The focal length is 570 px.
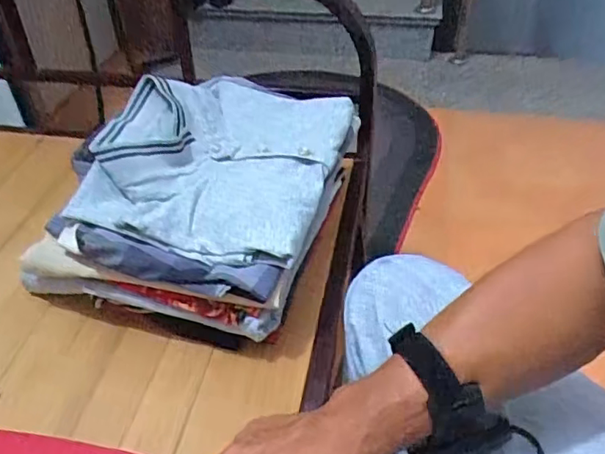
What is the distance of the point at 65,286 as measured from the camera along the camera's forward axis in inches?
23.51

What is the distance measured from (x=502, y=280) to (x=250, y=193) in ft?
0.915

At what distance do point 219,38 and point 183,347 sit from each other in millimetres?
689

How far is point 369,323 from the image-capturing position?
558 millimetres

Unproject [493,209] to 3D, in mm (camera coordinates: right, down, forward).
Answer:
(515, -47, 1547)

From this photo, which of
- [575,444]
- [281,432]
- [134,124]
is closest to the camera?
[281,432]

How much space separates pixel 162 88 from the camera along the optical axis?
0.675 meters

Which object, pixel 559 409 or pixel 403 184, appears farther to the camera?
pixel 403 184

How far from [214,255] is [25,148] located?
501 millimetres

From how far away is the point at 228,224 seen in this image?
55.3cm

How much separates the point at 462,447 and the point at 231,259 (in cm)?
25.1

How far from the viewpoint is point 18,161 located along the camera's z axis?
846 millimetres

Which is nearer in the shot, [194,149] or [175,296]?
[175,296]

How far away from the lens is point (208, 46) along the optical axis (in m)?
1.126

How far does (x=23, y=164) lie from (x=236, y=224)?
46.0cm

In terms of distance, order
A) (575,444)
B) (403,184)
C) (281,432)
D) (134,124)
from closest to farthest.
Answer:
(281,432), (575,444), (134,124), (403,184)

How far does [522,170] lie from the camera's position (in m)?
1.586

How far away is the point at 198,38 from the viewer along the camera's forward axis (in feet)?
3.668

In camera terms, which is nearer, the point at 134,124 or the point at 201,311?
the point at 201,311

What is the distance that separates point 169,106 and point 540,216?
4.112ft

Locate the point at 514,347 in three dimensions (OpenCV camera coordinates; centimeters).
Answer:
(13.5, 7.7, 36.5)

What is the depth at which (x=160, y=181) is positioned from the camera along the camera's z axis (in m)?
0.597

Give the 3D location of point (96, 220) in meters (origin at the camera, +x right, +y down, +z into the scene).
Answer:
(-0.203, -0.007, 0.563)
